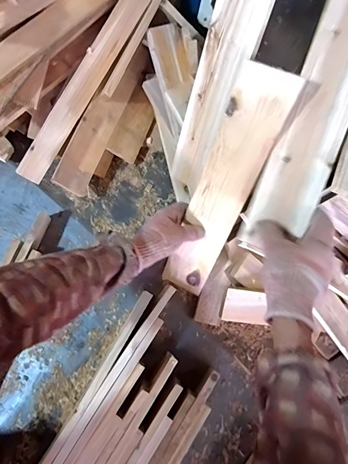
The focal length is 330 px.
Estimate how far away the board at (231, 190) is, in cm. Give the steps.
Edges: (277, 69), (171, 281)
Real size ≈ 38.1 cm
Apparent size = √((277 - 171)² + (281 - 69)²) = 237 px
Distance from the camera = focal length · real size / apparent size = 330 · 38.1 / 237 = 53.1 cm
